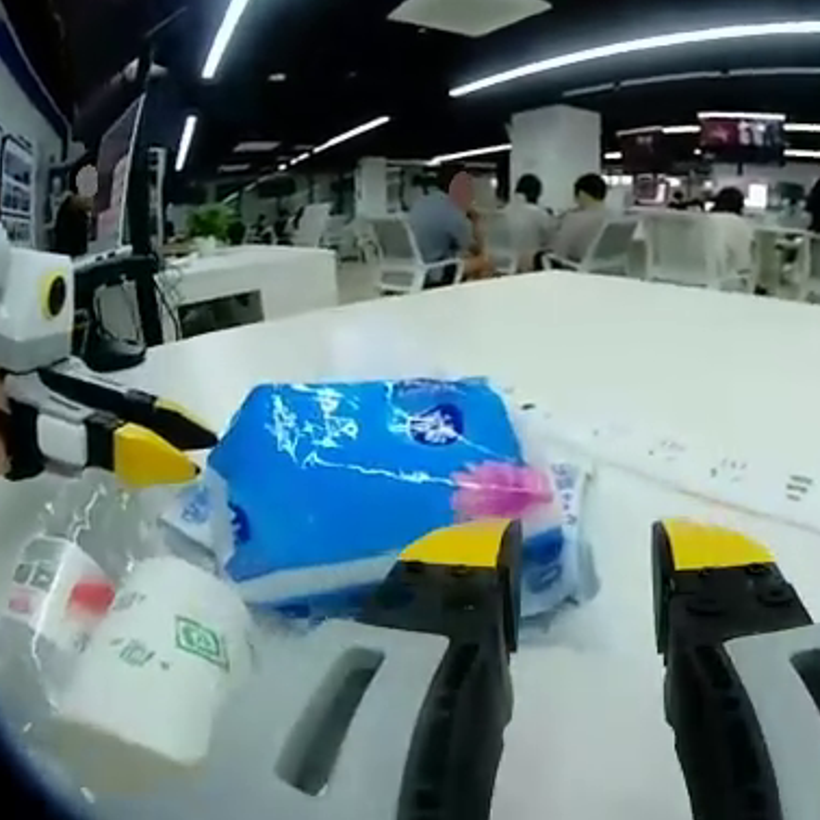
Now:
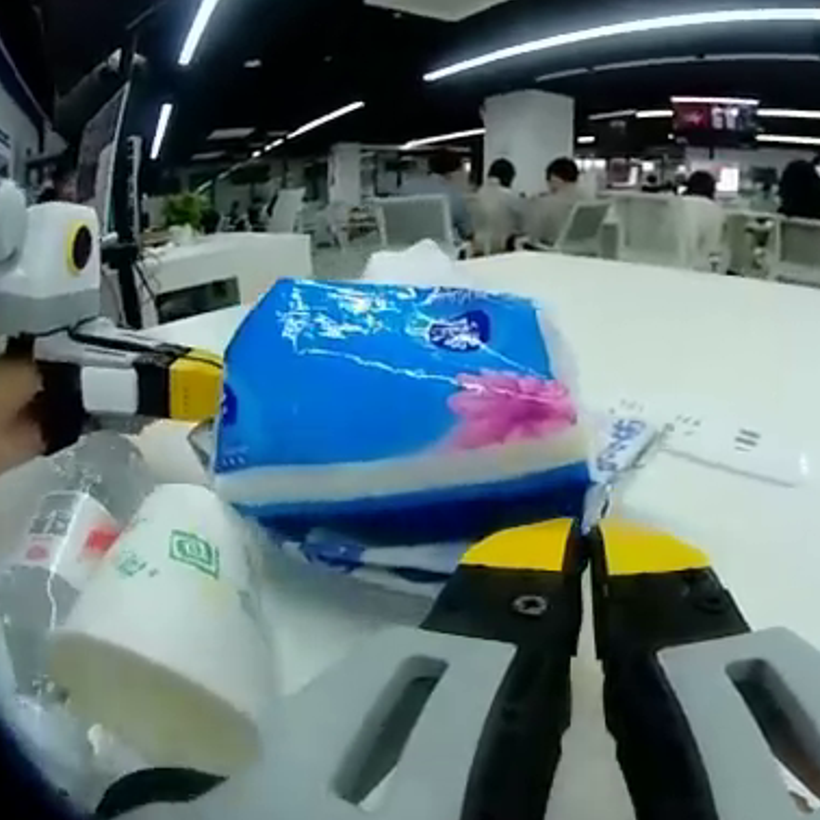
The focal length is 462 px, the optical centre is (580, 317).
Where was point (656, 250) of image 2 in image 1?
[685, 267]
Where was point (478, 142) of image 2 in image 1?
[504, 157]
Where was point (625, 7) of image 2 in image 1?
[650, 21]
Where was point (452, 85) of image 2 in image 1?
[479, 101]
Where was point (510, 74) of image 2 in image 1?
[537, 90]
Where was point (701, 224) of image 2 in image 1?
[730, 241]
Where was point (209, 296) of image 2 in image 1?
[232, 308]
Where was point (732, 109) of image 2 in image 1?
[758, 124]
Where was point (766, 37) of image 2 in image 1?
[791, 51]
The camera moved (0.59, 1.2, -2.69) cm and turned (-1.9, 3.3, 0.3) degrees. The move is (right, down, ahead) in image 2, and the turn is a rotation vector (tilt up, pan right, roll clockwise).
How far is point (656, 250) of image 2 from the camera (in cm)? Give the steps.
In image 1: (685, 267)
Lens distortion: small
Corrected for the turn = (685, 267) rotated by (1.9, -3.3, -0.3) degrees = (657, 252)
Shift in y = 252 − 250 = 2 px, too small to triangulate
Depth by eye ≈ 258.7 cm
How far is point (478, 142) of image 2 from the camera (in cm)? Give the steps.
In image 1: (504, 157)
Lens distortion: too large to triangulate
Depth by eye ≈ 496.0 cm
